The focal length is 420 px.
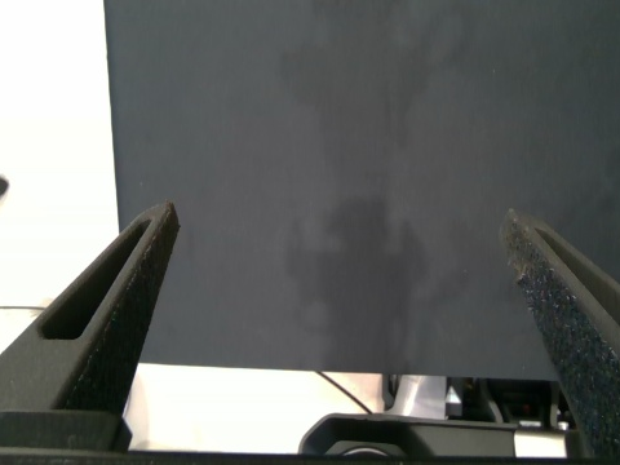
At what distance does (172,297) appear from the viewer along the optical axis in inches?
18.17

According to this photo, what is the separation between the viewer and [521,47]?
397 millimetres

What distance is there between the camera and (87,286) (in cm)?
8.7

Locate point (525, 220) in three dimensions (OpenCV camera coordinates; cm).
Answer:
(6.0, -0.3, 11.8)

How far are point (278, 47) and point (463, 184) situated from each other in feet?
0.760

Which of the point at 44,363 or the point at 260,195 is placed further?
the point at 260,195

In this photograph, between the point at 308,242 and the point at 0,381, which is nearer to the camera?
the point at 0,381

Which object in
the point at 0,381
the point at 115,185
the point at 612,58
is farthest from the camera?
the point at 115,185

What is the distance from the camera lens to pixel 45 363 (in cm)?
7.0

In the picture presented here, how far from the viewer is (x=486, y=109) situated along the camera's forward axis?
40.6 cm

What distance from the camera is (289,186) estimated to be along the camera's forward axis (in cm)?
43.7

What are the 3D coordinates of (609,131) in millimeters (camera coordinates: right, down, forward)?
(281, -95, 394)

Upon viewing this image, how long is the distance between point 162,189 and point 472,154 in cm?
32.4

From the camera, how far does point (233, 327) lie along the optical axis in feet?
1.499

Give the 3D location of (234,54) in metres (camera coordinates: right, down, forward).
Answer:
(-0.078, -0.184, 0.432)

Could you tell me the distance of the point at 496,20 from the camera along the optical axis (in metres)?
0.397

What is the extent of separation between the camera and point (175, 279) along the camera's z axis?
460 mm

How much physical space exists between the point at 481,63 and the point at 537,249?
357 millimetres

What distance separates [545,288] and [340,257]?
336mm

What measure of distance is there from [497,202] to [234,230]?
0.882ft

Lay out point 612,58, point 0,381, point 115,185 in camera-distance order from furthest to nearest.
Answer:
point 115,185, point 612,58, point 0,381

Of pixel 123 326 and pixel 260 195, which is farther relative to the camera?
pixel 260 195

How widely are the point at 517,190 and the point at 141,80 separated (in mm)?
404
